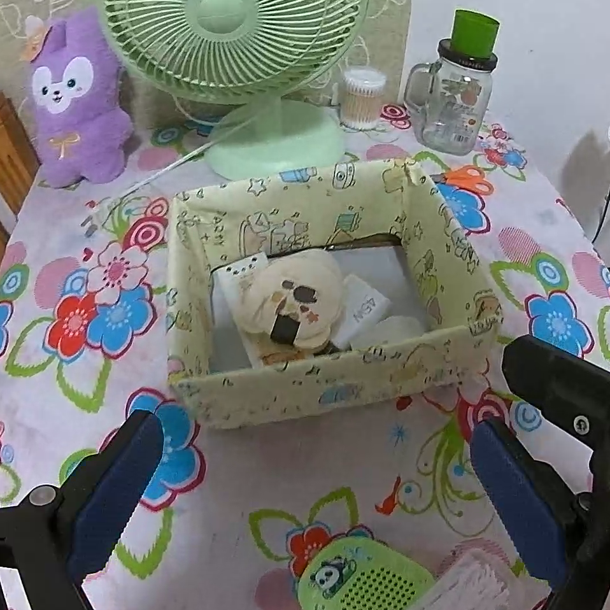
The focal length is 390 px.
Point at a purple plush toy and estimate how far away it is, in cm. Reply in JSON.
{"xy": [85, 128], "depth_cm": 36.5}
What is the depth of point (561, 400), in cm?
8.1
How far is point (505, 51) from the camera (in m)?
0.470
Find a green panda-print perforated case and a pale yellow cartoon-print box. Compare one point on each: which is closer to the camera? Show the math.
Green panda-print perforated case: pixel (358, 582), depth: about 20.9 cm
Pale yellow cartoon-print box: pixel (286, 211), depth: about 29.9 cm
Compare the depths: 20.9 < 29.9
Closer: green panda-print perforated case
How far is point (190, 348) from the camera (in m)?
0.221
